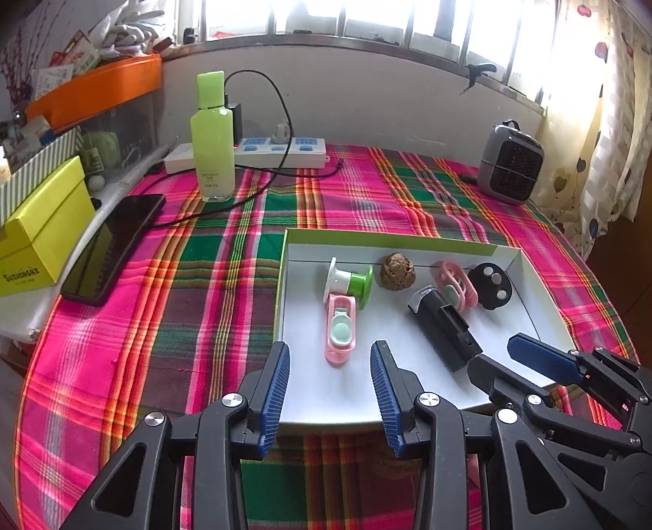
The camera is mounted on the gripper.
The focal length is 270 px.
Input: distance camera the plaid tablecloth at (372, 194)
Output: The camera is 0.340 m from the plaid tablecloth at (372, 194).
Input: distance camera point (325, 508)
Output: The camera is 0.102 m from point (325, 508).
Input: distance camera the white wall at (372, 102)
Output: The camera is 0.489 m from the white wall at (372, 102).
Input: distance camera point (253, 250)
Output: The camera is 0.238 m from point (253, 250).
Input: distance camera point (276, 482)
Output: The camera is 0.111 m from point (276, 482).
Input: distance camera point (500, 89)
Output: The camera is 0.445 m from point (500, 89).
